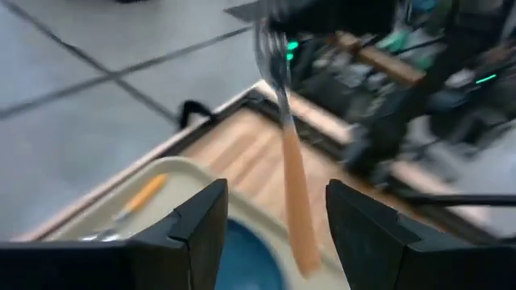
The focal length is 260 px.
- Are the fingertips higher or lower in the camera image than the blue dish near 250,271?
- higher
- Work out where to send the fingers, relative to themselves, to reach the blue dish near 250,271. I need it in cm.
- left 2.6 cm, down 28.4 cm, forward 23.7 cm
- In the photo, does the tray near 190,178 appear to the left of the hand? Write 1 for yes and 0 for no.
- 1
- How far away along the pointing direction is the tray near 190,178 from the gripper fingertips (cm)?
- 36.8 cm
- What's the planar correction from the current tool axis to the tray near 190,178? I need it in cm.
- left 14.8 cm, down 18.0 cm
